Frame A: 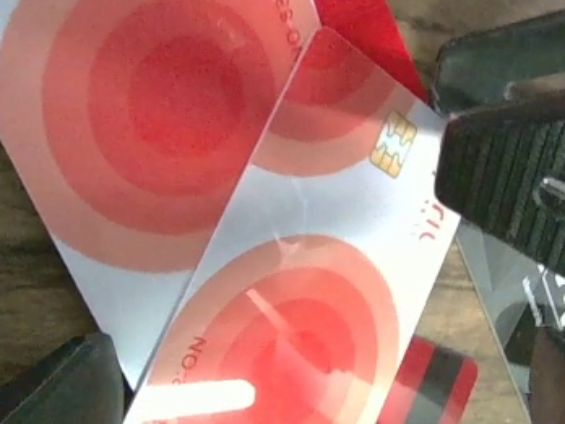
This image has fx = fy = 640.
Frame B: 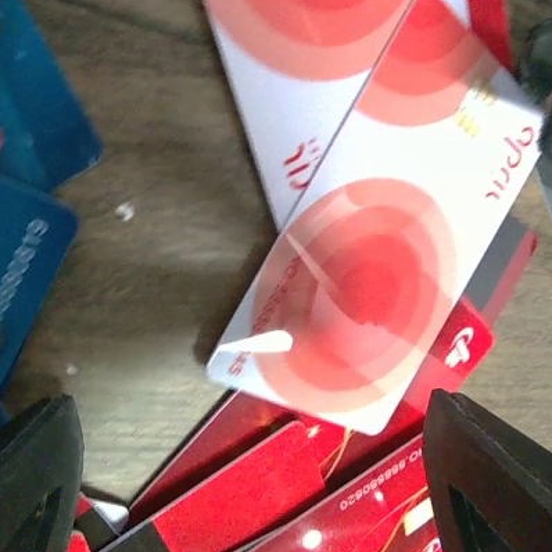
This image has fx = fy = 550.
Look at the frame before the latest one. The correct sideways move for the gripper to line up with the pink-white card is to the left.
